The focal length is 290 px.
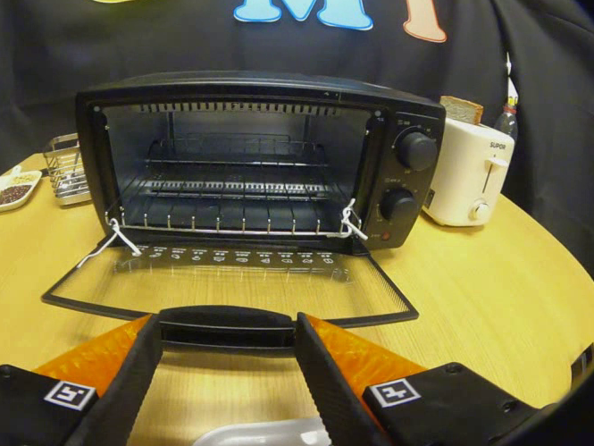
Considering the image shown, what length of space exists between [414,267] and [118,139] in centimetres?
33.1

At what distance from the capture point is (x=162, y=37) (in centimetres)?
46.6

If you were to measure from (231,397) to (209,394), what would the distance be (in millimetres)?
14

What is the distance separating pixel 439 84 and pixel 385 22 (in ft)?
0.89

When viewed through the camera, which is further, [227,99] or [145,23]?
[145,23]

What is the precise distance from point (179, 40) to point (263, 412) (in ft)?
2.42

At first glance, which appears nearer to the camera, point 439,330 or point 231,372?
point 231,372

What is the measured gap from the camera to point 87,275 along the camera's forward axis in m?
0.20

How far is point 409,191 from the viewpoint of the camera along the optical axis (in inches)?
10.34

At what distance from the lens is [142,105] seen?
17.1cm

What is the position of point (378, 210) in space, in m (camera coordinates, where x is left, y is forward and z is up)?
(-0.080, 0.272, 0.013)

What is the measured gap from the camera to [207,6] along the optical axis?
44.8 cm

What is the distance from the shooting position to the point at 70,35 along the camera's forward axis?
1.207 feet

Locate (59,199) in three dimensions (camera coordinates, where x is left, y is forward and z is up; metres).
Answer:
(0.301, 0.276, 0.029)

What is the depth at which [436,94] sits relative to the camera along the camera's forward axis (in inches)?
28.51

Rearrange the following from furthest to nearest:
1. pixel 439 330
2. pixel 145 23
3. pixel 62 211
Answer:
pixel 145 23, pixel 62 211, pixel 439 330

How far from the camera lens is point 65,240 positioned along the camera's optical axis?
0.777 feet

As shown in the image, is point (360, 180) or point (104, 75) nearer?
point (360, 180)

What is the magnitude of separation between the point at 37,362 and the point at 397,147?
1.148 ft

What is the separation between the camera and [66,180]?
296 mm

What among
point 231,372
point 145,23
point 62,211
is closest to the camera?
point 231,372

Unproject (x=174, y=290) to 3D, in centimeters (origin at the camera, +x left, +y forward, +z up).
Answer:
(9.9, 22.0, -6.7)

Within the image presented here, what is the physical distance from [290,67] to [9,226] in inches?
26.61
